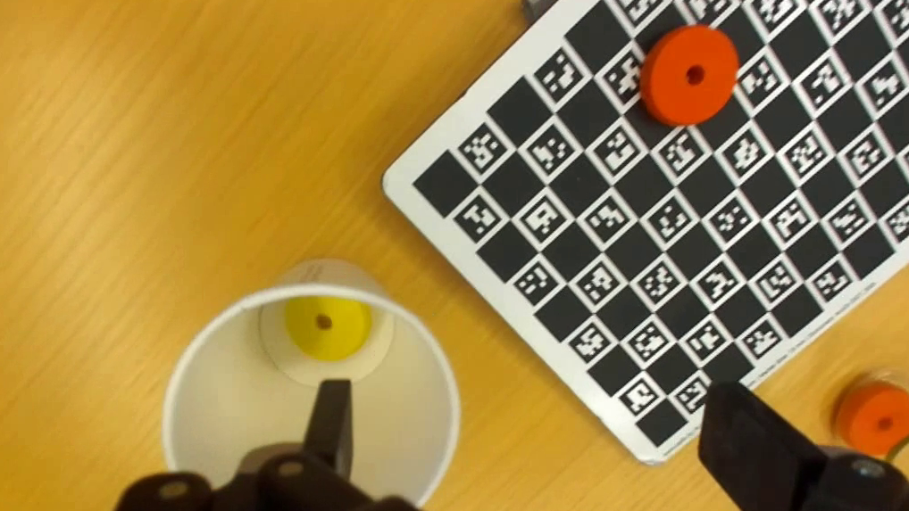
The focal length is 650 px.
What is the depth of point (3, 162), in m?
0.27
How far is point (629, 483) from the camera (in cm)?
33.6
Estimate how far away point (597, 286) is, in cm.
28.9
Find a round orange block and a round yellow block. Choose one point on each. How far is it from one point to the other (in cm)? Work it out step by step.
Round orange block: at (868, 416), depth: about 32.1 cm
Round yellow block: at (332, 340), depth: about 29.1 cm
Difference across the image: about 26.2 cm
Depth difference = 32.1 - 29.1 = 3.0 cm
Total distance = sqrt(difference across the image^2 + depth difference^2) = sqrt(26.2^2 + 3.0^2) = 26.4 cm
